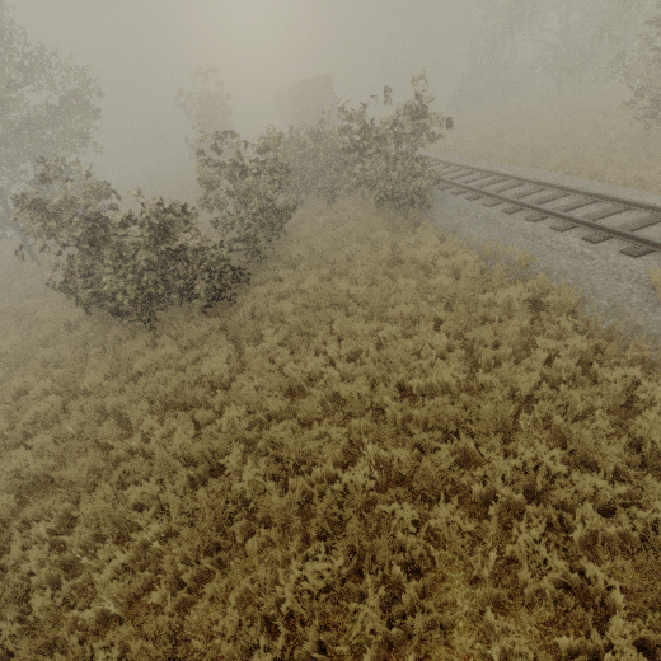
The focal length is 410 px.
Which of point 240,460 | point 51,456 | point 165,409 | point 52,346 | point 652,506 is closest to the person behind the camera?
point 652,506

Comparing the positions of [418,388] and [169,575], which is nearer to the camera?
[169,575]

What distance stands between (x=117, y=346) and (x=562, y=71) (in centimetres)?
3104

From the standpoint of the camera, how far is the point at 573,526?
14.9 feet

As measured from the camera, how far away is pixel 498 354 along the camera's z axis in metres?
7.26

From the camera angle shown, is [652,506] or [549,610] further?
[652,506]

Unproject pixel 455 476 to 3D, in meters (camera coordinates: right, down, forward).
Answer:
(1.62, 1.88, 5.23)

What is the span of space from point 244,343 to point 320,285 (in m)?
2.58

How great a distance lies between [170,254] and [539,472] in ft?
29.4

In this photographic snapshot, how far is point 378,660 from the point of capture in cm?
411

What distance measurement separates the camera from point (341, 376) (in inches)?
313

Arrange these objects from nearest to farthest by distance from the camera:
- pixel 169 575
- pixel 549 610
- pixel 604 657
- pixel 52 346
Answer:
1. pixel 604 657
2. pixel 549 610
3. pixel 169 575
4. pixel 52 346

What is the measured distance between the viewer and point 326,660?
4.16m

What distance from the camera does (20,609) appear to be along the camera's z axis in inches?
211

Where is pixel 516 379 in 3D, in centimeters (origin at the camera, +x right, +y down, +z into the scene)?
(301, 79, 651)

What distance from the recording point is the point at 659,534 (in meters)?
4.46

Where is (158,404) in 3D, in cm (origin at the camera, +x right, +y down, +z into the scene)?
(-355, 154, 848)

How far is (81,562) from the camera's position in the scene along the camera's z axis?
217 inches

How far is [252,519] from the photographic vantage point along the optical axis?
5898mm

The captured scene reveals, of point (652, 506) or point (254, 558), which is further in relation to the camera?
point (254, 558)
